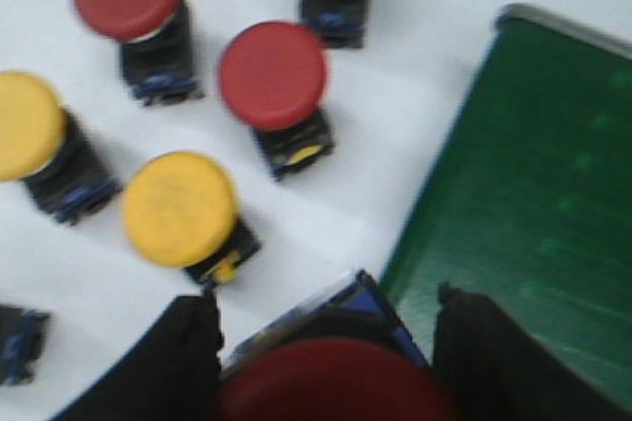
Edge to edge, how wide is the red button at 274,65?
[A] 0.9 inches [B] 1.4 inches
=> B
